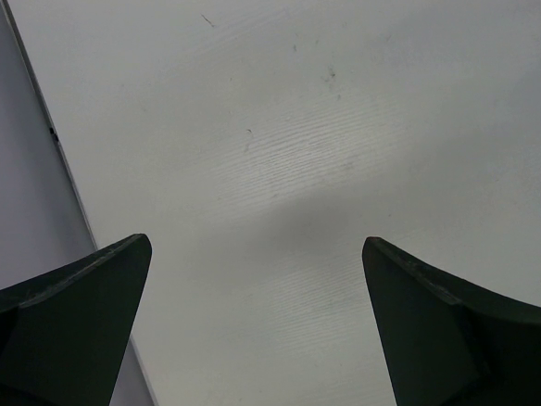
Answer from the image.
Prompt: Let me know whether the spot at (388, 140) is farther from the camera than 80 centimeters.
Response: no

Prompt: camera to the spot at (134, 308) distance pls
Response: Measured from the camera, the spot at (134, 308) is 13.6 centimeters away.

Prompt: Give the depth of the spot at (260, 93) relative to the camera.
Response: The spot at (260, 93) has a depth from the camera of 35.3 centimeters.

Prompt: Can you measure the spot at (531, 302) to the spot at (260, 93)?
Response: Between the spot at (531, 302) and the spot at (260, 93), the distance is 32.4 centimeters.

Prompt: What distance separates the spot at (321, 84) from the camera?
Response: From where the picture was taken, the spot at (321, 84) is about 34.6 centimeters away.

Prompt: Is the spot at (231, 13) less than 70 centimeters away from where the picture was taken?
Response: yes

